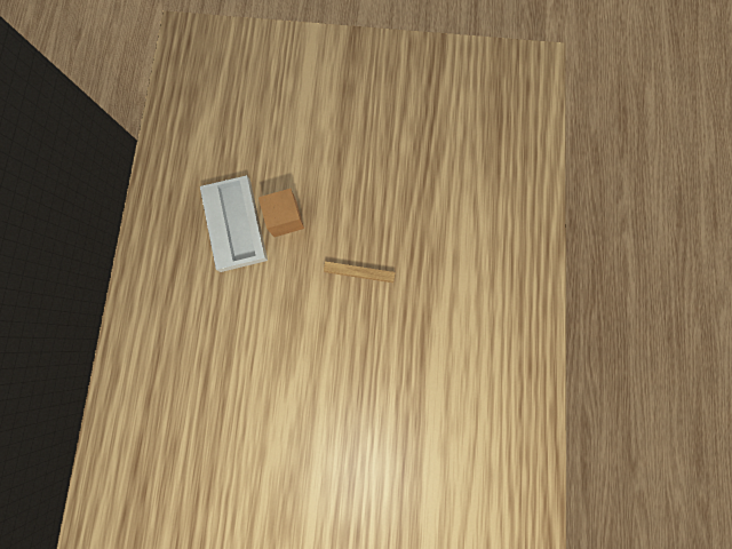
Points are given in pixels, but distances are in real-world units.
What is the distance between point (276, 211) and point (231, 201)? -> 9.6 centimeters
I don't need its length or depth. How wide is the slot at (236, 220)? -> 3.4 centimeters
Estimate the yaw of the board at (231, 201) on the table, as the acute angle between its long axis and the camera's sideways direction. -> 76°
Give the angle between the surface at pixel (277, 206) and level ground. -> 0°
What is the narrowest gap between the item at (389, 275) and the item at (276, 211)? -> 6.4 centimeters
